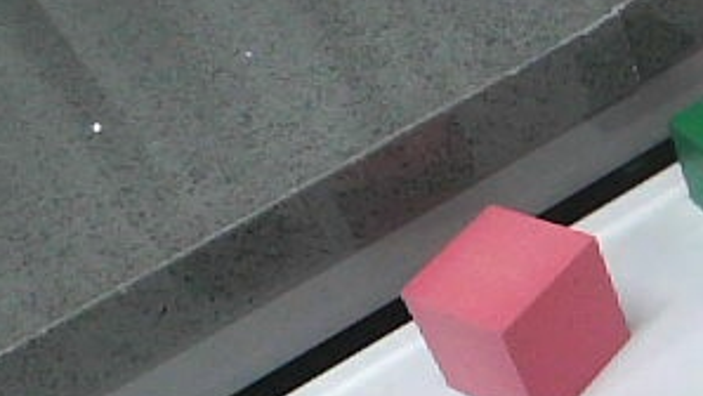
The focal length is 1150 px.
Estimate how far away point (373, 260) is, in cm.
53.7
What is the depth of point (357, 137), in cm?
51.0
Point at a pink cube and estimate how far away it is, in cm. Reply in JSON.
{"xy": [520, 317], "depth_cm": 44.8}
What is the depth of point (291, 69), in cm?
58.3
